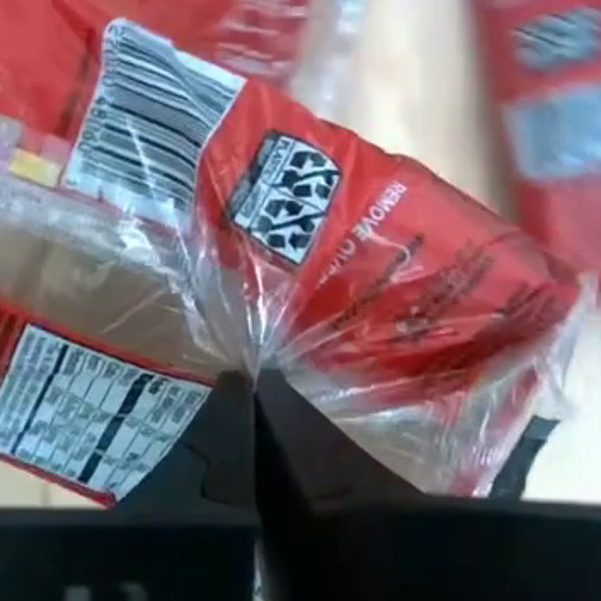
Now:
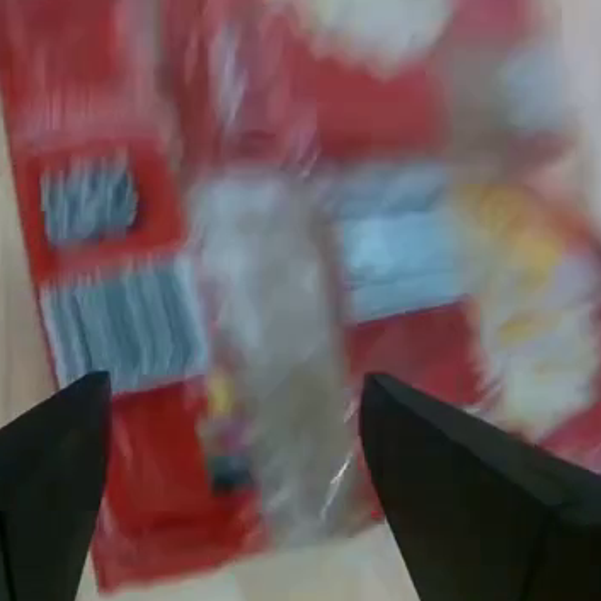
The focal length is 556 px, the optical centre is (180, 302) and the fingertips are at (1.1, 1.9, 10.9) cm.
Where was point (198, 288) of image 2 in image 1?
out of view
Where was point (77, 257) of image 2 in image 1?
[558, 75]
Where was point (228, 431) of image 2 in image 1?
out of view
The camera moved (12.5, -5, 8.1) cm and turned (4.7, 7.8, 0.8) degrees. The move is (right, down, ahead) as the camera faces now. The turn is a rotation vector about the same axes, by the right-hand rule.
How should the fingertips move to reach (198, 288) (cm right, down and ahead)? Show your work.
Match in image 1: out of view, so can't triangulate
Estimated depth ~ 12.8 cm
Right of the camera = (x - centre x) * depth / focal length = (198 - 180) * 12.8 / 556 = 0.4 cm
Down from the camera = (y - centre y) * depth / focal length = (288 - 302) * 12.8 / 556 = -0.3 cm
Offset = (right, down, depth) - fingertips = (0.4, -0.3, 12.8) - (1.1, 1.9, 10.9) = (-0.7, -2.2, 1.9) cm
Between the fingers? no
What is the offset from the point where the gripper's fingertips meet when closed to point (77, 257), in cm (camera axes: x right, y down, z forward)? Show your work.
Match in image 1: (558, 75)
Lens distortion: small
With the camera's turn undone = (558, 75) rotated by (-4.7, -7.8, -0.8) degrees = (445, 137)
Disparity in x = 445 - 77 = 368 px
Pixels from centre = 445 - 180 = 265 px
Depth = (focal length * move right - pixels from centre * move ahead) / disparity = (556 * 12.5 - 265 * 8.1) / 368 = (6950 - 2146.5) / 368 = 4803.5 / 368 = 13.1 cm
Right of the camera = (x - centre x) * depth / focal length = (77 - 180) * 13.1 / 556 = -2.4 cm
Down from the camera = (y - centre y) * depth / focal length = (257 - 302) * 13.1 / 556 = -1.1 cm
Offset = (right, down, depth) - fingertips = (-2.4, -1.1, 13.1) - (1.1, 1.9, 10.9) = (-3.5, -3.0, 2.2) cm
Between the fingers? no
